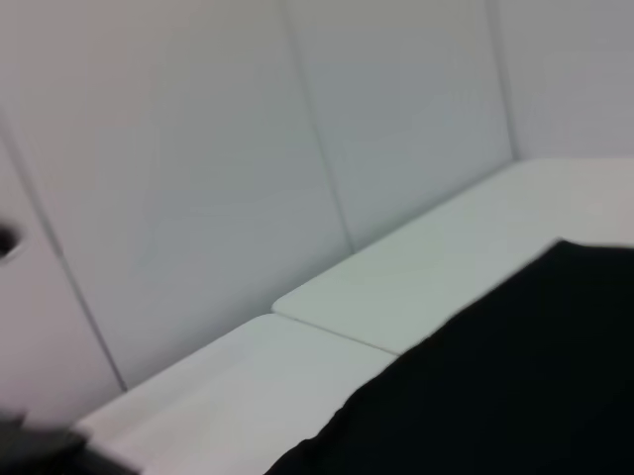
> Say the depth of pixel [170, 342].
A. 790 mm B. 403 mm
A
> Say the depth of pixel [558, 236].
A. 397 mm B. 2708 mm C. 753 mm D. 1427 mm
C
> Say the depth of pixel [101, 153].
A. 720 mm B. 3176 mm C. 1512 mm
A
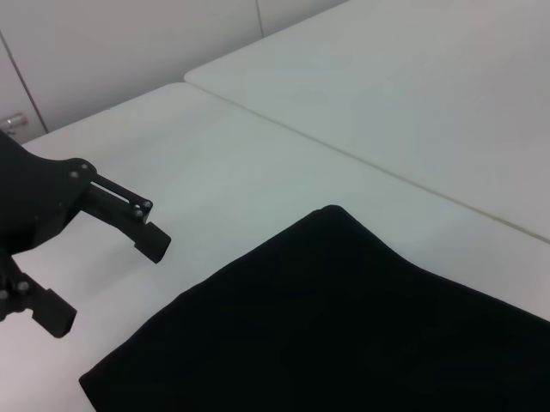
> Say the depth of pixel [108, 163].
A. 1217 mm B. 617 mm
B
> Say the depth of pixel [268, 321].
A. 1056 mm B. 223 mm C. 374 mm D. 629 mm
C
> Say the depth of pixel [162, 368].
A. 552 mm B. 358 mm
B
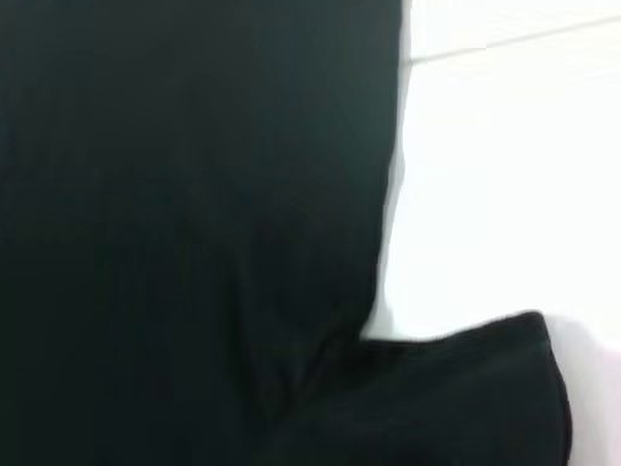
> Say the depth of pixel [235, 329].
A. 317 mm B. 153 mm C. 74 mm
A
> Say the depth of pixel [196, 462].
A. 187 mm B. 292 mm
B
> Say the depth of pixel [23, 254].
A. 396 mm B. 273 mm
A
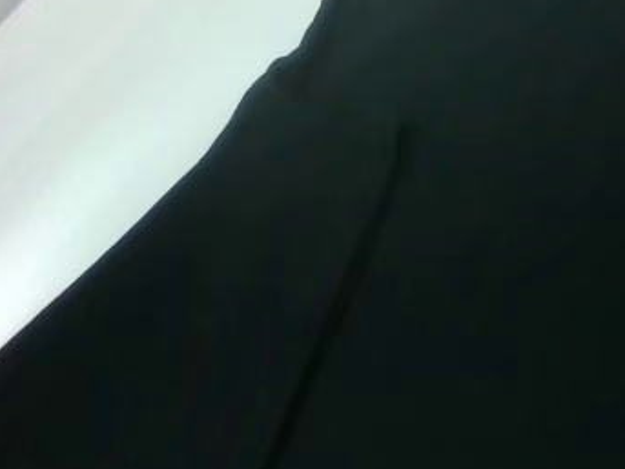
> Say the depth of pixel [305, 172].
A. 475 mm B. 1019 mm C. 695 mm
A
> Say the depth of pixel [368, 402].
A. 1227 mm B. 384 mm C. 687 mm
B
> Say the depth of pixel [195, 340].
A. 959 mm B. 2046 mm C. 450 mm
C
